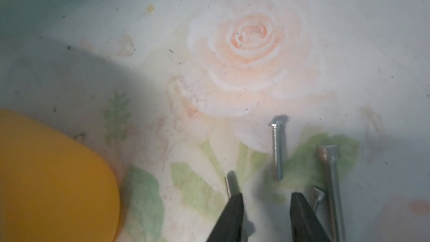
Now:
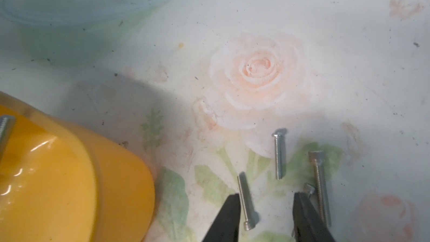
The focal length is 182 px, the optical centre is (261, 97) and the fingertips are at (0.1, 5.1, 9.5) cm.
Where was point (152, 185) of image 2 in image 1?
[116, 187]
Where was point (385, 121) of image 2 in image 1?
[415, 105]
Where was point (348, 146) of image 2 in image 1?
[368, 137]
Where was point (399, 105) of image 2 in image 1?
out of view
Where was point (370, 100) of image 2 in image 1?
[397, 77]
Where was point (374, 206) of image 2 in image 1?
[399, 214]
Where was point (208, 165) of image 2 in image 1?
[188, 163]
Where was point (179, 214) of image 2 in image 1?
[152, 223]
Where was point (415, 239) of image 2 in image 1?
out of view
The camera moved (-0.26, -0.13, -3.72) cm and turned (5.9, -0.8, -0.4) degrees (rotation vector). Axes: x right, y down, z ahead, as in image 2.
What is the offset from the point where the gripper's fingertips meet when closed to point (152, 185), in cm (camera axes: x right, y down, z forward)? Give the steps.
Same point in image 1: (116, 187)
Lens distortion: small
Corrected for the turn = (116, 187) rotated by (-5.9, 0.8, 0.4) degrees = (111, 209)
Disparity in x = 111 - 152 = -41 px
Pixels from centre = 111 - 261 = -150 px
Depth = (focal length * move right - pixels from centre * move ahead) / disparity = (182 * (-0.26) - (-150) * (-3.72)) / (-41) = (-47.32 - 558) / (-41) = -605.32 / (-41) = 14.8 cm
Right of the camera ~ -8.9 cm
Down from the camera ~ 6.7 cm
From the fingertips = (right, down, depth) - fingertips = (-8.9, 6.7, 14.8) - (0.1, 5.1, 9.5) = (-9.0, 1.6, 5.3) cm
Between the fingers? no
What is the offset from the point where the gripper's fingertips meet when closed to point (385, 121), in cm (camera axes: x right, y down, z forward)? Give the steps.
Same point in image 1: (415, 105)
Lens distortion: small
Corrected for the turn = (415, 105) rotated by (-5.9, 0.8, 0.4) degrees = (421, 125)
Disparity in x = 421 - 385 = 36 px
Pixels from centre = 421 - 261 = 160 px
Depth = (focal length * move right - pixels from centre * move ahead) / disparity = (182 * (-0.26) - 160 * (-3.72)) / 36 = (-47.32 - (-595.2)) / 36 = 547.88 / 36 = 15.2 cm
Right of the camera ~ 10.3 cm
Down from the camera ~ 1.8 cm
From the fingertips = (right, down, depth) - fingertips = (10.3, 1.8, 15.2) - (0.1, 5.1, 9.5) = (10.2, -3.3, 5.7) cm
Between the fingers? no
